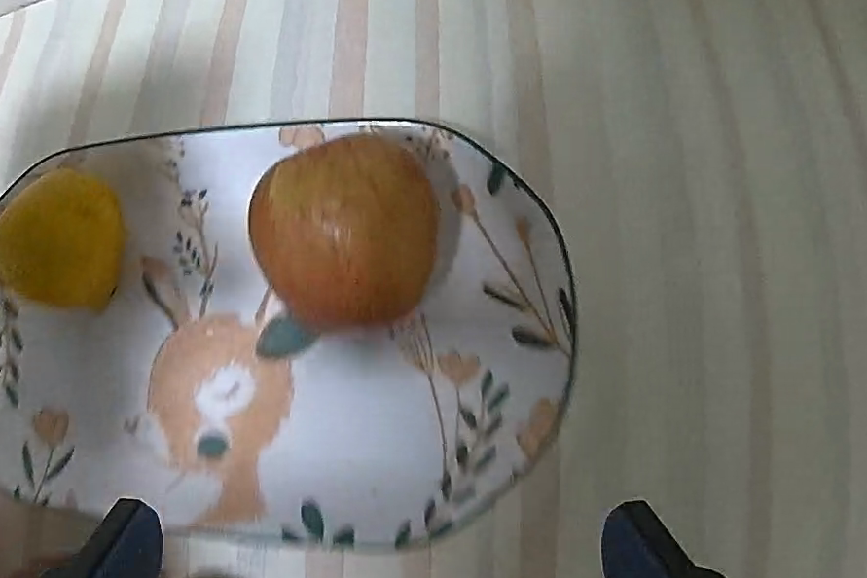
Which one is physically more compact, the patterned oval plate seen at x=482, y=441 or the red-yellow apple?
red-yellow apple

In this photo, which way must the patterned oval plate seen at x=482, y=441 travel vertically to reach the red-yellow apple: up or down?
up

Across the image, toward the red-yellow apple, which way does the patterned oval plate seen at x=482, y=441 need to go? Left or right?
left

